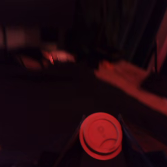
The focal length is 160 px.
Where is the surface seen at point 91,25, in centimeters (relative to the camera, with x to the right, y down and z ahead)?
(3.1, -21.6, 59.1)

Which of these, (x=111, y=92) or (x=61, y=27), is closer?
(x=111, y=92)

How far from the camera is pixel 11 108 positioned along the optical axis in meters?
0.31

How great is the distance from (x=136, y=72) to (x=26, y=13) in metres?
0.42

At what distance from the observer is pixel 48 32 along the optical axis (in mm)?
498

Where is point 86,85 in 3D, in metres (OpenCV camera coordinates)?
(0.009, 0.005, 0.430)

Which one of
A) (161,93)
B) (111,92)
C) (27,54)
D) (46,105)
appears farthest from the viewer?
(27,54)

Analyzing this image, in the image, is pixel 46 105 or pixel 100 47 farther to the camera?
pixel 100 47

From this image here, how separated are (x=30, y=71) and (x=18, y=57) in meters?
0.15

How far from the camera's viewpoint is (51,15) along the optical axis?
480 mm

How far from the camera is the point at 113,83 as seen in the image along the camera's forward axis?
481 mm

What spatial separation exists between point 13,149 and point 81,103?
16.6cm

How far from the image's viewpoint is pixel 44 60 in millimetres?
540

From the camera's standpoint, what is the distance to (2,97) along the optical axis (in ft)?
1.07

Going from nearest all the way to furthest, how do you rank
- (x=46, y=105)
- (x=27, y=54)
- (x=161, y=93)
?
1. (x=46, y=105)
2. (x=161, y=93)
3. (x=27, y=54)

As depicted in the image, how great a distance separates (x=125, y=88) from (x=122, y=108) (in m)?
0.11

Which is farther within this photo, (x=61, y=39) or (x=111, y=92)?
(x=61, y=39)

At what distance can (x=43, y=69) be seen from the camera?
43.6cm

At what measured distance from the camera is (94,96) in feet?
1.29

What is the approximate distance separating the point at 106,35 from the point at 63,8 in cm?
21.5

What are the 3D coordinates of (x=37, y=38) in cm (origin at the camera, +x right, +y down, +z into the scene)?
(-16.5, -16.4, 58.6)

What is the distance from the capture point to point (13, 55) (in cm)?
52.3

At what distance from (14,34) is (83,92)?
0.33 meters
